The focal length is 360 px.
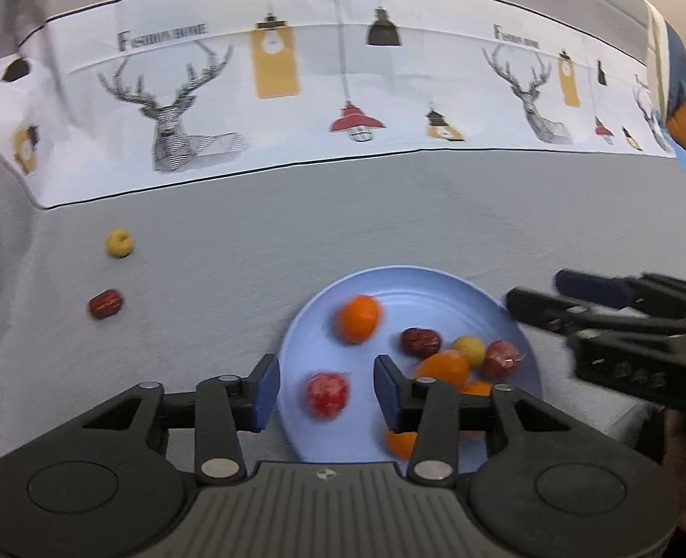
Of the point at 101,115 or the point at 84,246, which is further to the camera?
the point at 101,115

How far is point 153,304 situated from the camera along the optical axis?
280 mm

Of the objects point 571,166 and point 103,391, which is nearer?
point 103,391

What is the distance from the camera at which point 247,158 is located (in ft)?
1.370

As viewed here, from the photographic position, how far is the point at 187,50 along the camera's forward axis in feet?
1.287

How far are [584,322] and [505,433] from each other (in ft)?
0.346

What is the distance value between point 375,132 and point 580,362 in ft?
1.384

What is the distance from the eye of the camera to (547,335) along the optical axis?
0.978 feet

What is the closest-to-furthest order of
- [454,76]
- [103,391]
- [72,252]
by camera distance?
[103,391], [72,252], [454,76]

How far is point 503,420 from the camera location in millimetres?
76

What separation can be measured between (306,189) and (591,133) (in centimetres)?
67.2

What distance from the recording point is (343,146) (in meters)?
0.448

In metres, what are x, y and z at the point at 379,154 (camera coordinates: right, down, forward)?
(0.049, -0.162, 0.450)

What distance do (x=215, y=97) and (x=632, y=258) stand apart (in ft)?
2.025

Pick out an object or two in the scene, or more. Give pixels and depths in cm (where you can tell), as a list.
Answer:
- light blue plate (437, 291): 30.2 cm
- small yellow fruit (118, 242): 29.3 cm
- dark red date (105, 304): 25.4 cm
- white printed band (340, 86)

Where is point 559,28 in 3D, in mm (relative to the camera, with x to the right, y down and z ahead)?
(476, -535, 535)

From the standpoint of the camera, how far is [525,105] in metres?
0.564

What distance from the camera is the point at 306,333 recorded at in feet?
0.861
